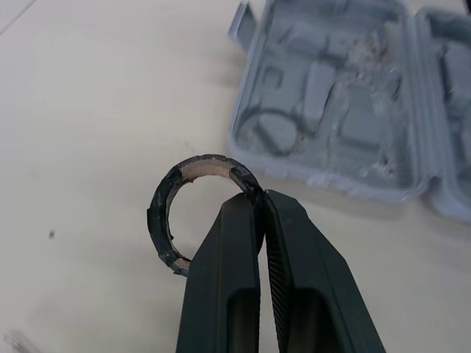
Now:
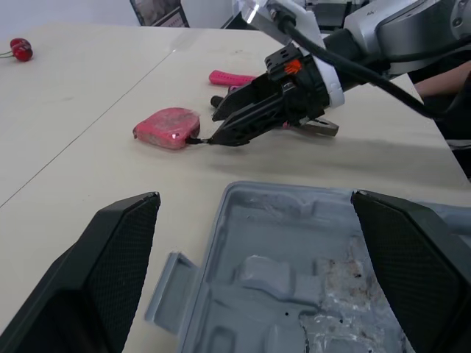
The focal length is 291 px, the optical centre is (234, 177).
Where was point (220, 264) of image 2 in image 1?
[269, 33]
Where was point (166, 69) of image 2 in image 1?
out of view
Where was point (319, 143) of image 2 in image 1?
out of view
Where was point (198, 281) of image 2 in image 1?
[254, 39]
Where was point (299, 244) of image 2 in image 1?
[332, 26]
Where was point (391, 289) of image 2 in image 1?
on the gripper
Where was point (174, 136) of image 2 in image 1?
out of view
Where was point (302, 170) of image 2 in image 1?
out of view
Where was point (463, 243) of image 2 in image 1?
on the gripper
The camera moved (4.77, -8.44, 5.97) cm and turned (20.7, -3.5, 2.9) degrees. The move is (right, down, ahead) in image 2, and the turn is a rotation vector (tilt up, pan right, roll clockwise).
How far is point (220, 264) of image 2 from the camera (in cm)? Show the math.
In image 1: (269, 33)
Lens distortion: small
Without the rotation = (269, 33) rotated by (-20.7, 3.5, -2.9) degrees = (279, 146)
Parallax in y = 146 - 264 = -118 px
Pixels from centre = 146 - 177 = -31 px
Depth = (focal length · move down - pixels from centre · move ahead) / parallax = (291 · (-8.44) - (-31) · 5.97) / (-118) = (-2456.04 - (-185.07)) / (-118) = -2270.97 / (-118) = 19.2 cm
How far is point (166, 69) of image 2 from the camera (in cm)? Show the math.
In image 1: out of view, so can't triangulate
Depth by eye ≈ 46.1 cm
